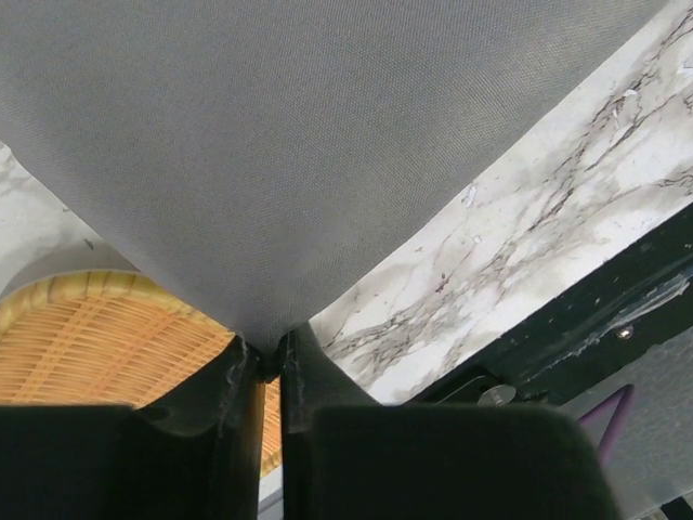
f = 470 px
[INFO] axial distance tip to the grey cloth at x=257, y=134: 42mm
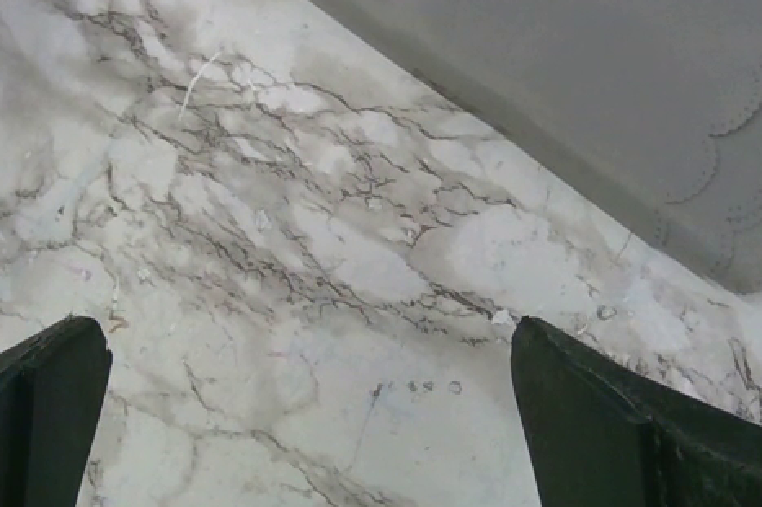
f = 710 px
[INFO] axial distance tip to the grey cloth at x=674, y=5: 189mm
